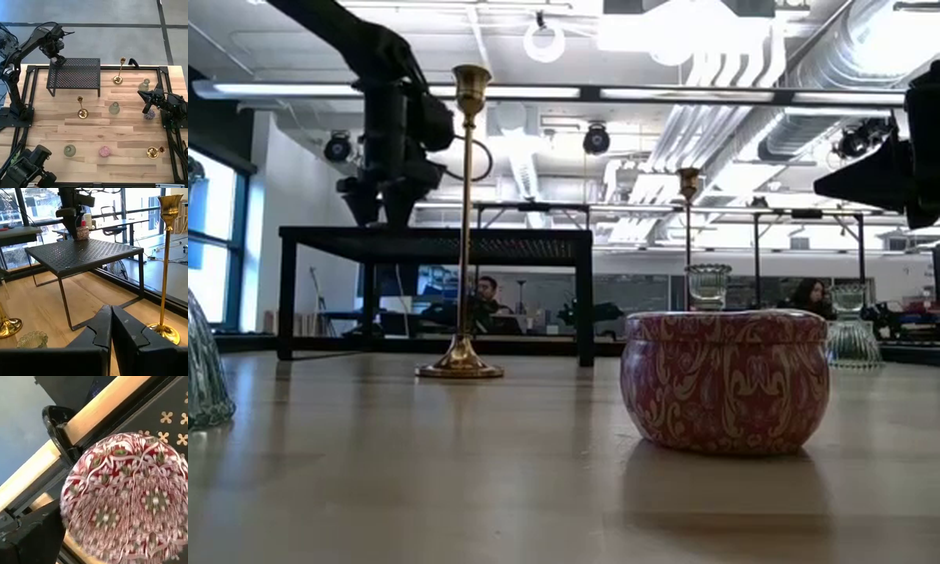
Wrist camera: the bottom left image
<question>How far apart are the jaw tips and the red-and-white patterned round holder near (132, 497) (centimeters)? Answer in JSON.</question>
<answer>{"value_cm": 2.6}</answer>
